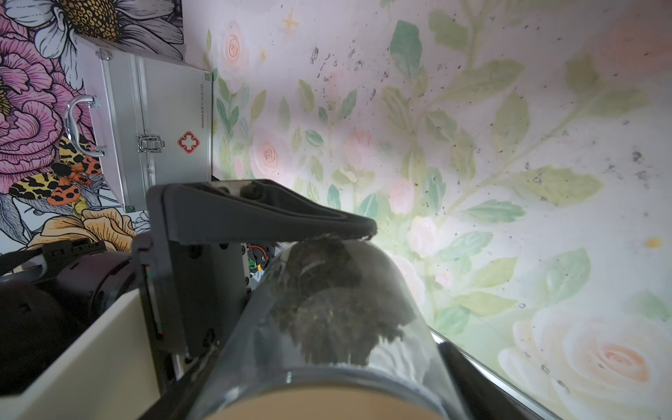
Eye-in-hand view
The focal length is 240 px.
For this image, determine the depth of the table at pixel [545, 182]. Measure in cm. Maybe 19.5 cm.
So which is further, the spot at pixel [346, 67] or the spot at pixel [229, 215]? The spot at pixel [346, 67].
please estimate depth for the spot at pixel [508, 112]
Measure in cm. The depth is 19.9 cm.
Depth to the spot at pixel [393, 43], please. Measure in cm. Close to 24.1 cm.
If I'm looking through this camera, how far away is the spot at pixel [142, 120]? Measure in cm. It's about 38.7 cm away.
